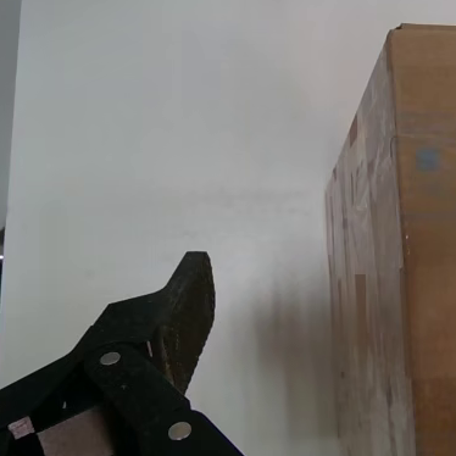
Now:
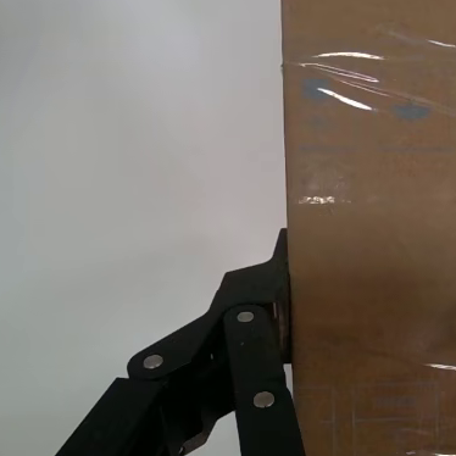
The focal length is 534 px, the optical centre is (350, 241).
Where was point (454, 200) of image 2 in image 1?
moved
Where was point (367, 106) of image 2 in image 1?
moved
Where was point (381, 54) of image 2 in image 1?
moved
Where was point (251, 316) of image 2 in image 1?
on the gripper
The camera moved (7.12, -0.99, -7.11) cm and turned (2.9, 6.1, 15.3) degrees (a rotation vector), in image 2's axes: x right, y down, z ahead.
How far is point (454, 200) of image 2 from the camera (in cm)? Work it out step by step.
Match in image 1: it moved, so can't triangulate
Depth ≈ 14.5 cm
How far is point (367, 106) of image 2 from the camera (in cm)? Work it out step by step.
Match in image 1: it moved, so can't triangulate
Depth ≈ 14.7 cm
